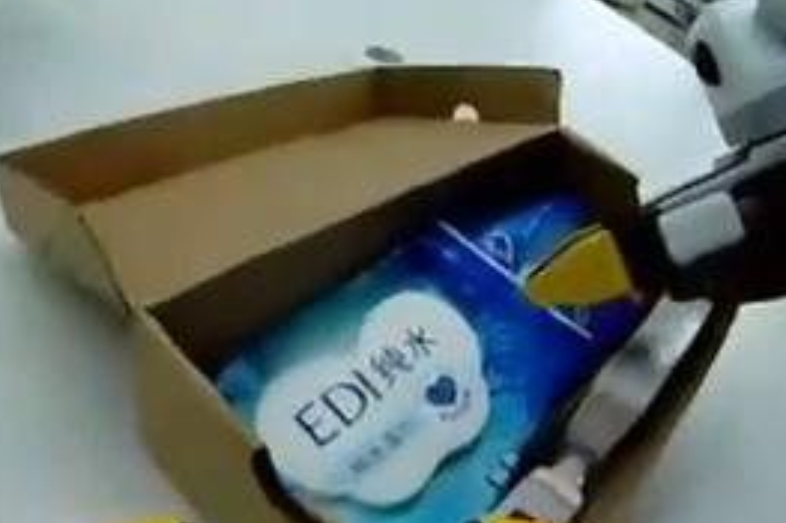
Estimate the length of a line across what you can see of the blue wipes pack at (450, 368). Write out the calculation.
Actual size ≈ 11.7 cm
Edge pixels: (376, 263), (522, 471)
Size in pixels = √((522 − 376)² + (471 − 263)²) = 254 px
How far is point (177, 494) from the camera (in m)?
0.242
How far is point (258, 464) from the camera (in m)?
0.177
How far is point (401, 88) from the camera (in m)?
0.466
